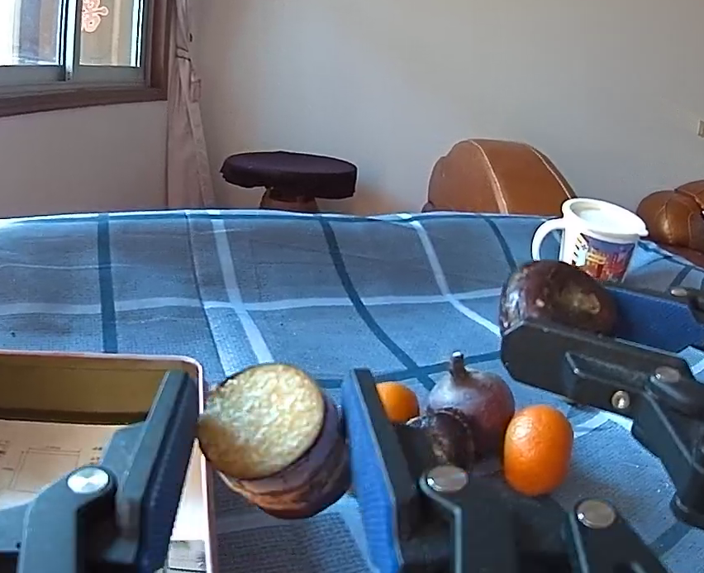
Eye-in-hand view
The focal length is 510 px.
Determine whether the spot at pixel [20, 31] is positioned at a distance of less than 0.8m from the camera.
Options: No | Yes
No

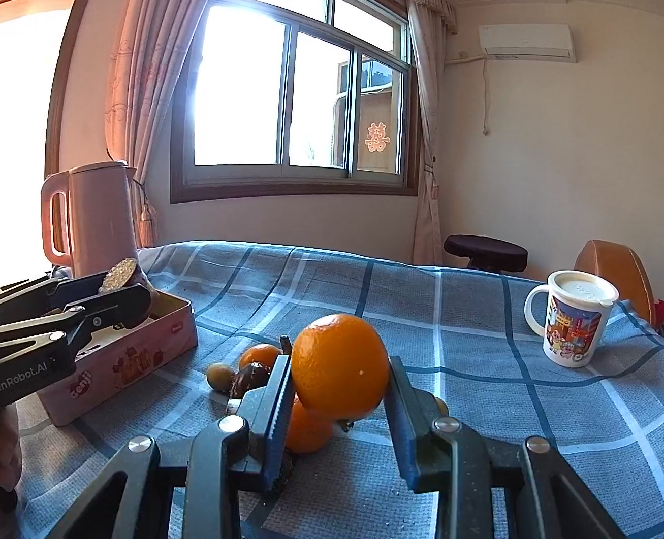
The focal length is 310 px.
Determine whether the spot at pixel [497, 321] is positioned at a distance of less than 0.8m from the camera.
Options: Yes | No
Yes

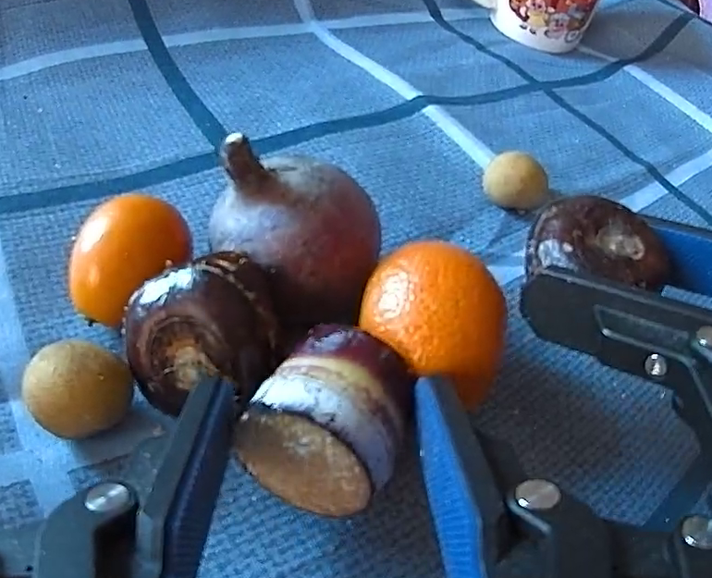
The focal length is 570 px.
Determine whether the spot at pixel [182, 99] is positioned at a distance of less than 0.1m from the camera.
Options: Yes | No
No

